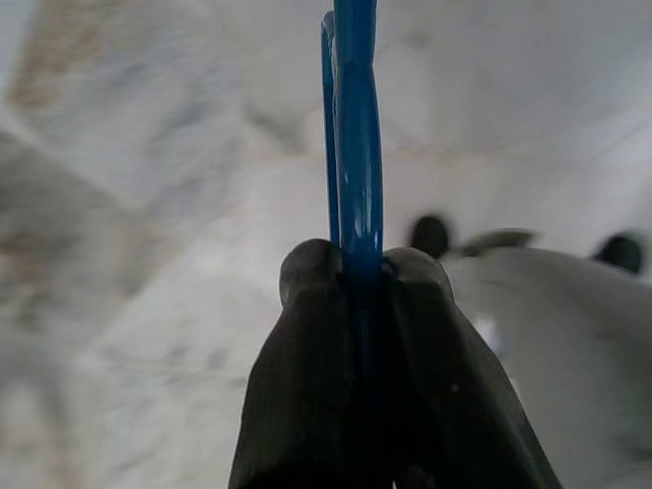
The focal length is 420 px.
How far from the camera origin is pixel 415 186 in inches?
24.85

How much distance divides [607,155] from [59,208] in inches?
37.44

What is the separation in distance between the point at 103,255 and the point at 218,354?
29.5 centimetres

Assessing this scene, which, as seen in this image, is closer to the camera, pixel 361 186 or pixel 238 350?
pixel 361 186

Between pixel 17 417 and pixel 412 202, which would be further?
pixel 17 417

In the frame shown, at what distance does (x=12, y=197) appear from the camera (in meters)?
0.836

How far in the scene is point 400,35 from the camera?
1.926 ft

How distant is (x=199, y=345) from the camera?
0.734 meters

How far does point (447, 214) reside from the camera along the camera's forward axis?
24.79 inches

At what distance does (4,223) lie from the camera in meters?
0.842

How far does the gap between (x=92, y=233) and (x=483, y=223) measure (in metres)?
0.702

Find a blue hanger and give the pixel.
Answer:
[355, 132]

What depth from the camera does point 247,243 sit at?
0.671 m

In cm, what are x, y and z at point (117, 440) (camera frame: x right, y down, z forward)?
(-42.5, 39.0, 82.2)

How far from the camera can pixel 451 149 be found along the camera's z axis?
60.2cm

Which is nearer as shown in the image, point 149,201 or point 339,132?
point 339,132

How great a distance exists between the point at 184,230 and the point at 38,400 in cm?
51.6

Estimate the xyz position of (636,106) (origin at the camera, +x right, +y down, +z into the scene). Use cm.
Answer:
(42.2, -19.1, 57.7)
